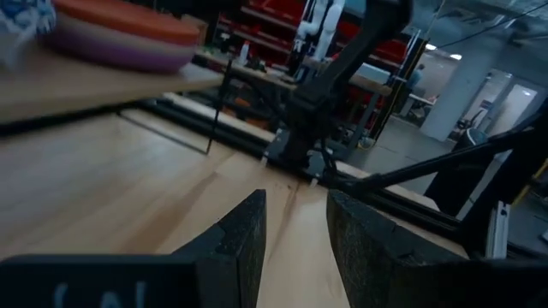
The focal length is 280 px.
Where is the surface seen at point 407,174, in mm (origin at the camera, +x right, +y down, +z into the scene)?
(249, 34, 525)

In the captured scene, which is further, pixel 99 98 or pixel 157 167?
pixel 157 167

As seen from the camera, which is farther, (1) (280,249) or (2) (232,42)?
(2) (232,42)

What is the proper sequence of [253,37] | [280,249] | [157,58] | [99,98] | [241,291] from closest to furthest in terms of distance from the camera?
[241,291], [99,98], [157,58], [280,249], [253,37]

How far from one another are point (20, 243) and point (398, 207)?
568 millimetres

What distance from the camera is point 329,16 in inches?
85.72

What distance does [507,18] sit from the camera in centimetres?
411.1

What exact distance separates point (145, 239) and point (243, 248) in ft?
0.901

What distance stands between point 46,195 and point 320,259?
33.0 centimetres

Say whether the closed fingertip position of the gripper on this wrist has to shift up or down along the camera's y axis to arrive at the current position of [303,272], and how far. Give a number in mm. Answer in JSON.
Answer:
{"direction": "down", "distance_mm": 119}

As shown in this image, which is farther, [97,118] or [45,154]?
[97,118]

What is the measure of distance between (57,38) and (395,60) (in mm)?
3824

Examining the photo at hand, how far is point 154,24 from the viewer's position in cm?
30.5

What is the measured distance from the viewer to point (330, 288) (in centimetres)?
32.1

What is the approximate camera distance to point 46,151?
0.368m

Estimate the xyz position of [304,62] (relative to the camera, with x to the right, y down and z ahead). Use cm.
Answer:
(24.2, -79.7, 235.9)

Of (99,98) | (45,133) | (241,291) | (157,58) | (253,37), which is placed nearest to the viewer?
(241,291)

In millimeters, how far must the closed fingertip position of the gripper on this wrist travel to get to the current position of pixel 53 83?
225

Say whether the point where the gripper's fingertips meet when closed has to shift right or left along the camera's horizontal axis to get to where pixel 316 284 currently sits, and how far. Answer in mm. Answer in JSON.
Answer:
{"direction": "right", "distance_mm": 37}

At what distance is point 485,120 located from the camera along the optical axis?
14.490 ft

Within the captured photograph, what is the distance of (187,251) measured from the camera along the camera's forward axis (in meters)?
0.061

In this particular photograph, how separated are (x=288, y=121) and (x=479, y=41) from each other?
5158mm

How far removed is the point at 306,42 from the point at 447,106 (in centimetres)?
331.8

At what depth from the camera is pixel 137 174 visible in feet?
1.286

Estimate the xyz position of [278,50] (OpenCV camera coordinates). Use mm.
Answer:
(37, -1432, 3752)

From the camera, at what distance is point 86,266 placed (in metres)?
0.034

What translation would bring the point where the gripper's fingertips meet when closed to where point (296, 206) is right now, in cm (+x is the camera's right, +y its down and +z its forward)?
(2.4, 6.4, 34.9)
